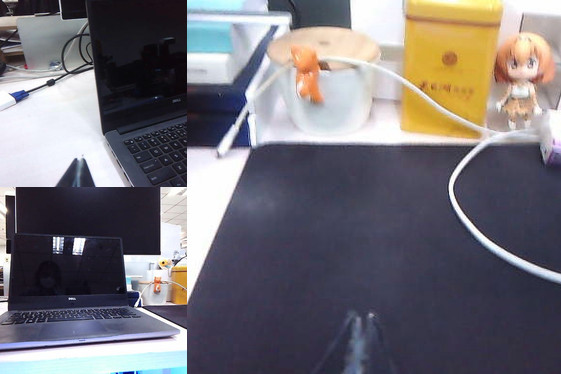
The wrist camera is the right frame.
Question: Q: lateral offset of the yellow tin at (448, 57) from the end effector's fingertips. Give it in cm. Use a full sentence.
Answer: For the fingers to line up with the yellow tin at (448, 57), the hand should shift 4.0 centimetres to the right.

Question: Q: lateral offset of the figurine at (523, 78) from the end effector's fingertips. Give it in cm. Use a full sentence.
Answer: For the fingers to line up with the figurine at (523, 78), the hand should shift 11.4 centimetres to the right.

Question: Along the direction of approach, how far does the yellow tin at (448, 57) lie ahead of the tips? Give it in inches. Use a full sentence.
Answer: To be level with the yellow tin at (448, 57), the gripper must still advance 12.7 inches.

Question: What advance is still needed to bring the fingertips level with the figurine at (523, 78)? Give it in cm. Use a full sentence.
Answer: The figurine at (523, 78) lies ahead of the gripper tips, along the gripper axis, by 33.5 centimetres.

